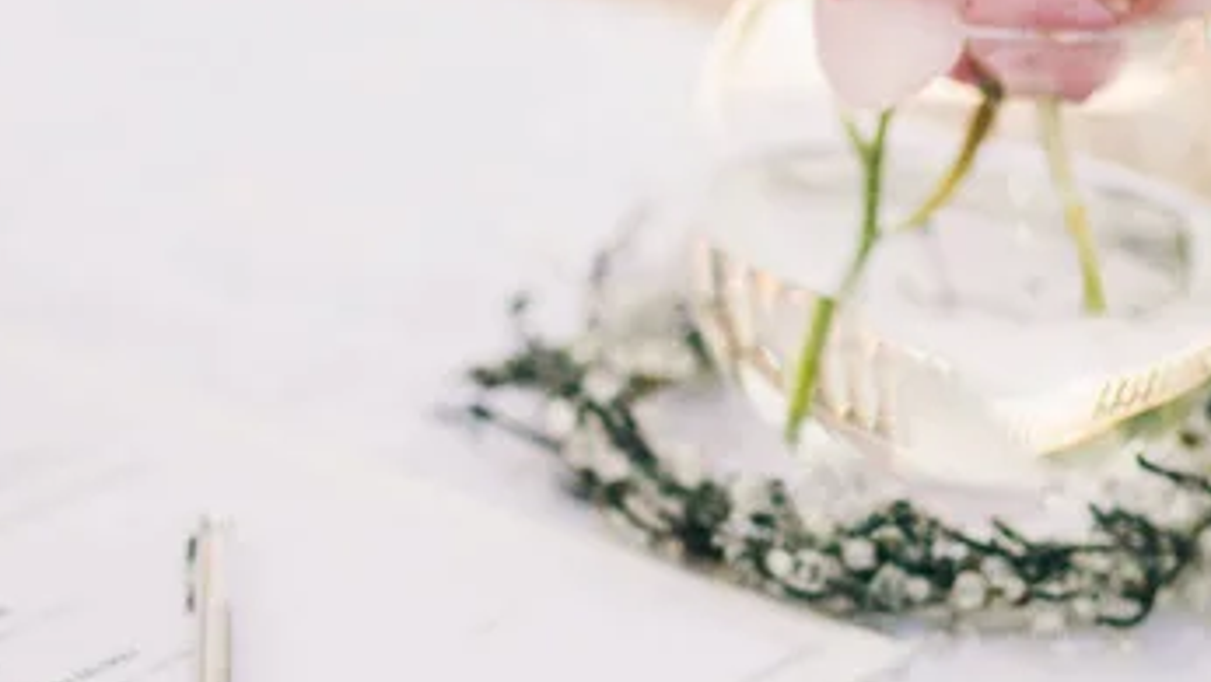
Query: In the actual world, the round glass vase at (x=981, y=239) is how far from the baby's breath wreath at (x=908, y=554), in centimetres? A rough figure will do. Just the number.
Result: 10
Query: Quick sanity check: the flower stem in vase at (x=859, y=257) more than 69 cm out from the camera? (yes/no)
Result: Yes.
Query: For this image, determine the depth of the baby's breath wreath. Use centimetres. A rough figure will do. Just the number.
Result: 86
